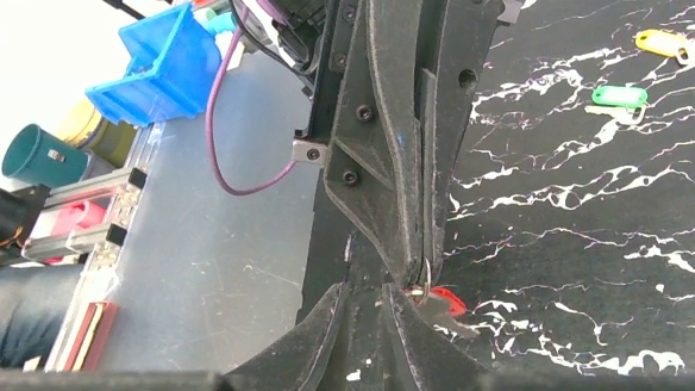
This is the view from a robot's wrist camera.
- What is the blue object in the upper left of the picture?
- A plastic bin
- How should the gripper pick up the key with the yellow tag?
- Grip it gently by its plastic tag and lift it straight up so it doesn't slip.
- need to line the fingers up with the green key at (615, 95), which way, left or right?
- Right
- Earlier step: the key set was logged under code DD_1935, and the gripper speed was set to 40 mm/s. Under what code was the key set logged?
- The key set was logged under code DD_1935.
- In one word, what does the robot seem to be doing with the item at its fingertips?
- Grasping
